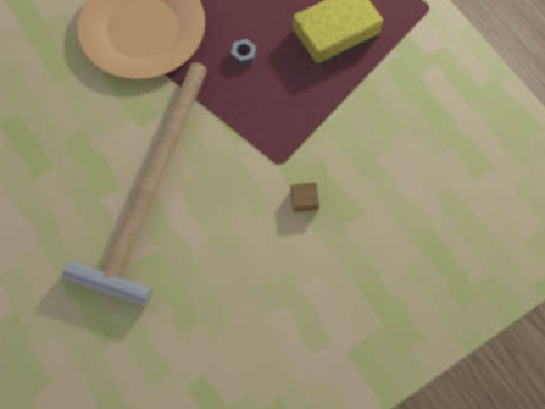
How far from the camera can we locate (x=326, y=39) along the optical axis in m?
1.105

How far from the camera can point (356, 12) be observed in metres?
1.122

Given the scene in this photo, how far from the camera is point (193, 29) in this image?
1.139 metres

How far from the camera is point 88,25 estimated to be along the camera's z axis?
1139 millimetres

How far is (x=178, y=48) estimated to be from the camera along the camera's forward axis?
1.130 metres

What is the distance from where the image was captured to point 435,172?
3.543 ft

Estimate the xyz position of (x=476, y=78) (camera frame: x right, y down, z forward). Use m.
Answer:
(0.291, -0.179, 1.132)

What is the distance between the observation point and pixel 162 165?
105.3 centimetres

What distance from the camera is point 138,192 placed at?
1.038m

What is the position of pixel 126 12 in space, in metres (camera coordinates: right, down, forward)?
(-0.215, -0.282, 1.158)

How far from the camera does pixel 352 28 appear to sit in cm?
111.2
